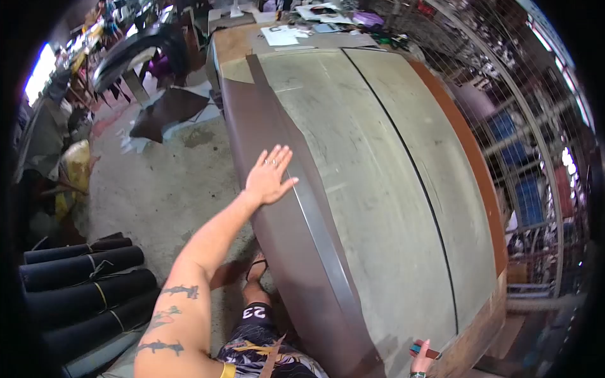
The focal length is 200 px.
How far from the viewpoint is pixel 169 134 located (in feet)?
4.503

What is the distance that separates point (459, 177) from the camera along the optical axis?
674 millimetres

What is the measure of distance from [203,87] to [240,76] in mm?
1234

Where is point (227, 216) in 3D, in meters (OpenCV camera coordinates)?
(-0.164, 0.059, 0.401)

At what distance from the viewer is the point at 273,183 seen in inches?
19.78

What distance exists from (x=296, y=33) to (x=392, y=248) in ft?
3.537

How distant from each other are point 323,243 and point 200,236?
321mm

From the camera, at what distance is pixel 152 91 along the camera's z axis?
1.400 m

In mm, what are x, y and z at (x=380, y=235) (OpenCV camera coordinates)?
(238, 142, 554)

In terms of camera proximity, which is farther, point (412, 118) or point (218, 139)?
point (218, 139)

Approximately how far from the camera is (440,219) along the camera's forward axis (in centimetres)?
60.8

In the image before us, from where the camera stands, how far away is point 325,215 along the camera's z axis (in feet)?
1.772

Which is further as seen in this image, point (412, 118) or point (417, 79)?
point (417, 79)

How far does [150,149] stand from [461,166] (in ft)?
7.365

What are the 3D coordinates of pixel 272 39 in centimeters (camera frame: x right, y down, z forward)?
(-14.8, -74.3, 74.7)

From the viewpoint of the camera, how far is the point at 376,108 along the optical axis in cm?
69.2

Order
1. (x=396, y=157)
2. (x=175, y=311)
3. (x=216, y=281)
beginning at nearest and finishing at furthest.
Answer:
(x=175, y=311) → (x=396, y=157) → (x=216, y=281)

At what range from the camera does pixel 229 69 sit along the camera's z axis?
62.5 cm

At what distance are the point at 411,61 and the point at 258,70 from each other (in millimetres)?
1013

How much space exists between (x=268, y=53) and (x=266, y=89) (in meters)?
0.267

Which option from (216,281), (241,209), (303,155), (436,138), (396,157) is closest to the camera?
(241,209)

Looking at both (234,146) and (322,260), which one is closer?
(322,260)

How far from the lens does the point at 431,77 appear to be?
3.112 ft
